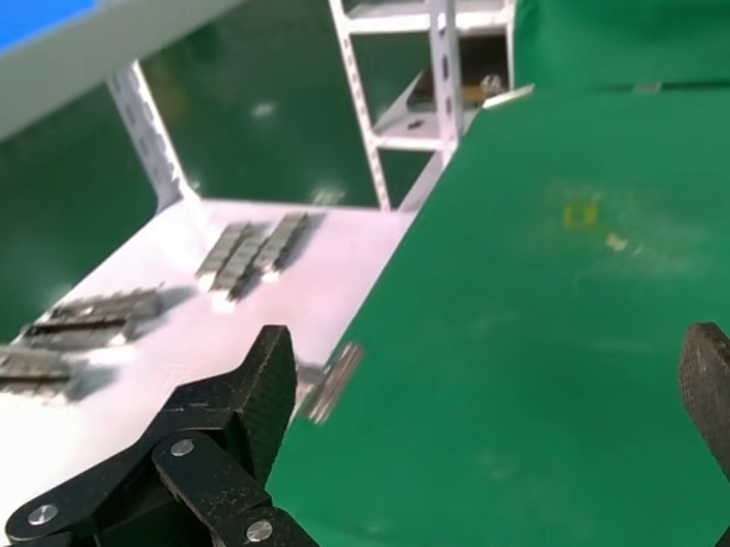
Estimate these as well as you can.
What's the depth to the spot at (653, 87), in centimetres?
~125.9 cm
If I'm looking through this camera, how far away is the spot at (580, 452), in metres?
~0.366 m
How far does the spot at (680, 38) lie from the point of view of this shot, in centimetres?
~119.4 cm
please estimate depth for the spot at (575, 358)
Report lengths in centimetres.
~42.9 cm
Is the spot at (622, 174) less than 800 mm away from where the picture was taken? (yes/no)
Yes
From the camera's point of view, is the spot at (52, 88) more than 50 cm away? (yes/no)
No
